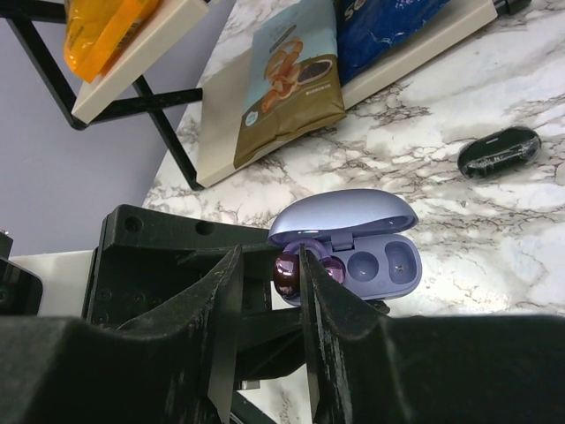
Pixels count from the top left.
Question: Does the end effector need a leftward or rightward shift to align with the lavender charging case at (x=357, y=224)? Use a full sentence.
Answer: Aligning the TCP with the lavender charging case at (x=357, y=224) requires a shift to the right.

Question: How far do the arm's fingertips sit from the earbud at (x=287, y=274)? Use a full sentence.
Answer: Right now, the earbud at (x=287, y=274) is 10 mm from the gripper tips.

